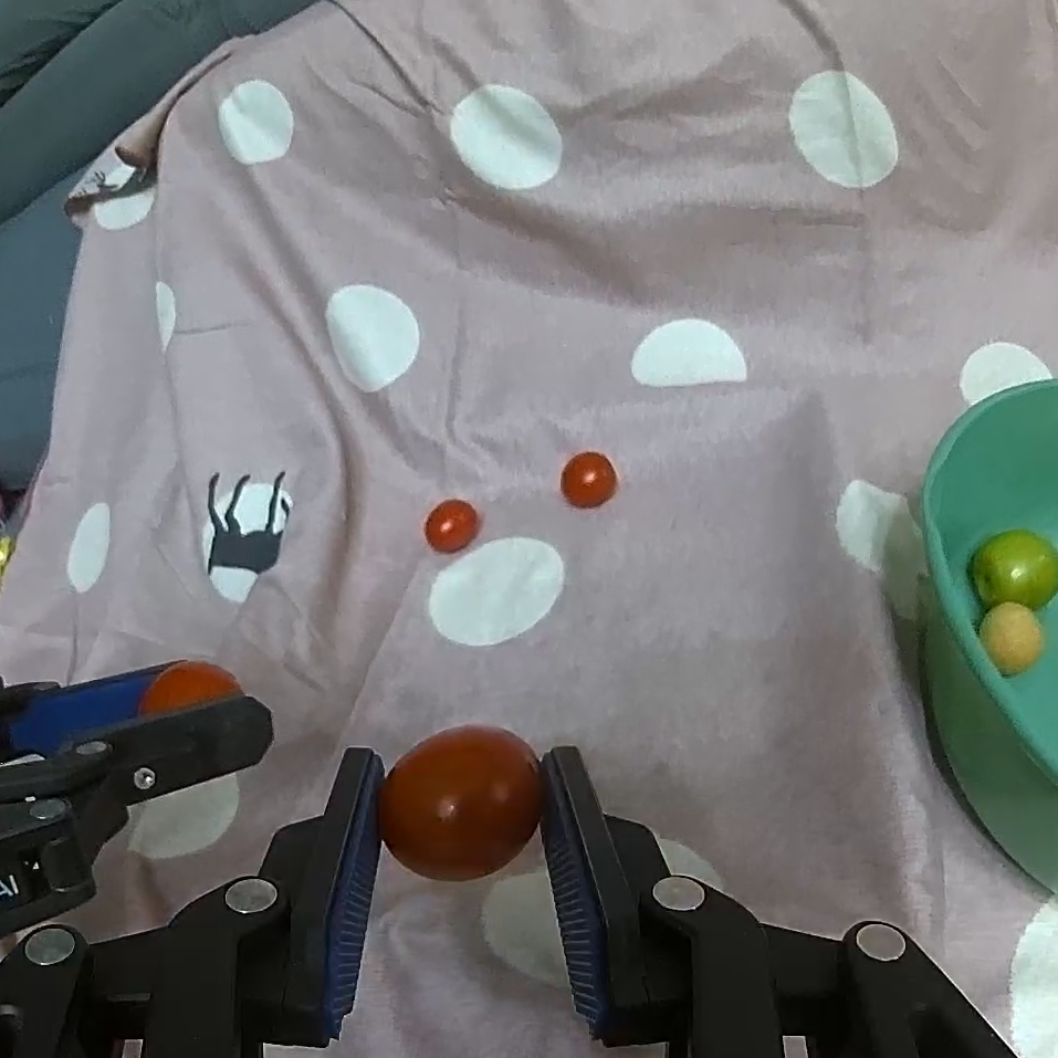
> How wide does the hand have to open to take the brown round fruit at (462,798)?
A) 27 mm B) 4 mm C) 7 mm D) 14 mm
A
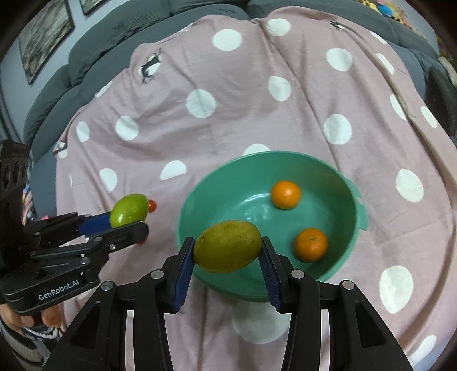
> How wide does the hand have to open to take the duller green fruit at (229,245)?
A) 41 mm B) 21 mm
A
